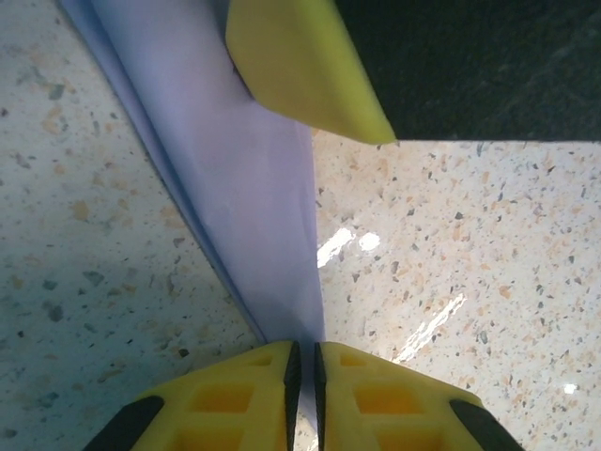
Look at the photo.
deeper of the point at x=420, y=349 and the point at x=41, y=174	The point at x=420, y=349.
the point at x=94, y=15 camera distance	68 millimetres.
camera depth of the point at x=444, y=243	108 millimetres.
measured distance the point at x=41, y=174 to the point at x=211, y=306	43 millimetres.
est. distance the point at x=187, y=223 to the point at x=94, y=15	43 millimetres.
camera-to-point at x=211, y=306 distance	85 millimetres.
camera-to-point at x=187, y=223 distance	80 millimetres.
